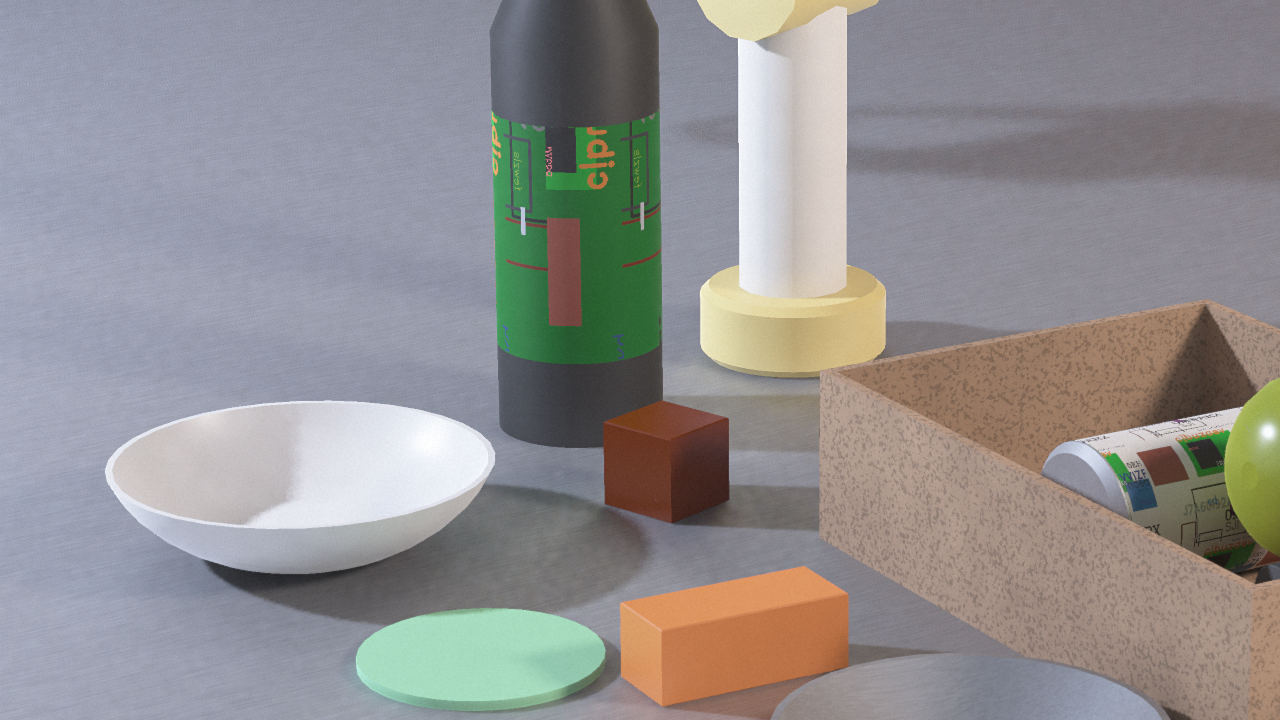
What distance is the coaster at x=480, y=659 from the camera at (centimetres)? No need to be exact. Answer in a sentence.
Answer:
The distance from the camera to the coaster at x=480, y=659 is 159cm.
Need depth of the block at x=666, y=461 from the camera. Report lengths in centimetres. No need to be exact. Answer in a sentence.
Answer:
The distance from the camera to the block at x=666, y=461 is 173cm.
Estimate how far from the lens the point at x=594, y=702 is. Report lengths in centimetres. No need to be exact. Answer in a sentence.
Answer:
The estimated depth of the point at x=594, y=702 from the camera is 155cm.
